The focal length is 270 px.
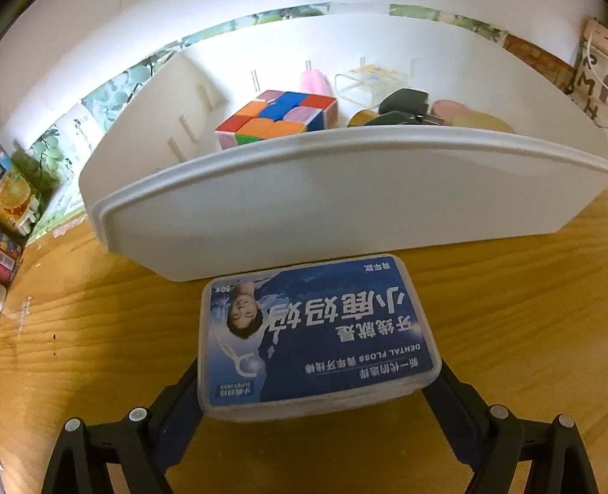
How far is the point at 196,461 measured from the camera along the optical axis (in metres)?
0.098

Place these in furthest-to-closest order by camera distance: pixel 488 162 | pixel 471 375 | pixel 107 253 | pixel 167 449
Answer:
pixel 107 253 > pixel 471 375 > pixel 488 162 > pixel 167 449

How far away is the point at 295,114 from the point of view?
138mm

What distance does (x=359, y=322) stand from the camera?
90 millimetres

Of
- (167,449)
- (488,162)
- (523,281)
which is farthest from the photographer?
(523,281)

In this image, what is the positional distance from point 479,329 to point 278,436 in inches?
4.65

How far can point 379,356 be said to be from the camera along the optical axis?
8.1cm

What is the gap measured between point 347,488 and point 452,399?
0.231ft

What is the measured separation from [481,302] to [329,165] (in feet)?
0.372

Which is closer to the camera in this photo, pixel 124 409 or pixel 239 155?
pixel 239 155

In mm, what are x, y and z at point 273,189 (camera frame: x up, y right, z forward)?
(20, -10, 90)

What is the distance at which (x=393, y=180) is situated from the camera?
0.091 metres

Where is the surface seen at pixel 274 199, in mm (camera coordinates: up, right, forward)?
(17, -11, 95)

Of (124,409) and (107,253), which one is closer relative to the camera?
(124,409)

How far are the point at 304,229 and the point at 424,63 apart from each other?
27.7 centimetres

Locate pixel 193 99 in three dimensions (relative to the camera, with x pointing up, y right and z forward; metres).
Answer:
(0.155, -0.114, 0.228)

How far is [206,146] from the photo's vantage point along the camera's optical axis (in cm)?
22.6

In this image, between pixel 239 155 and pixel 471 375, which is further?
pixel 471 375

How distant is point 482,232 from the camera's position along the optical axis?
0.131 metres

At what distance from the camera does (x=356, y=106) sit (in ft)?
0.758

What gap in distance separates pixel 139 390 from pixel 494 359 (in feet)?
0.672

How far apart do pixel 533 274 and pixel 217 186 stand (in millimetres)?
184

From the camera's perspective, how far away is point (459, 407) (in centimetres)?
6.4
